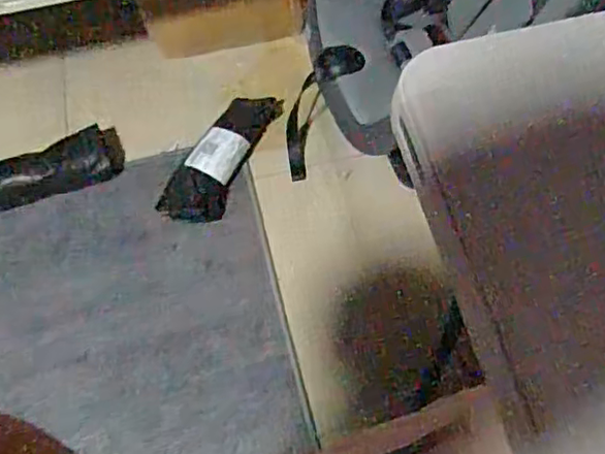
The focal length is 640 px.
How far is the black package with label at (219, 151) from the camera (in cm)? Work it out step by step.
Edge pixels: (252, 98), (182, 220)
Physical size ~ 27.1 cm
Size in pixels = sqrt((252 - 182)**2 + (220 - 98)**2) = 141 px
Depth = focal length * physical size / size in pixels = 640 * 27.1 / 141 = 123.0 cm
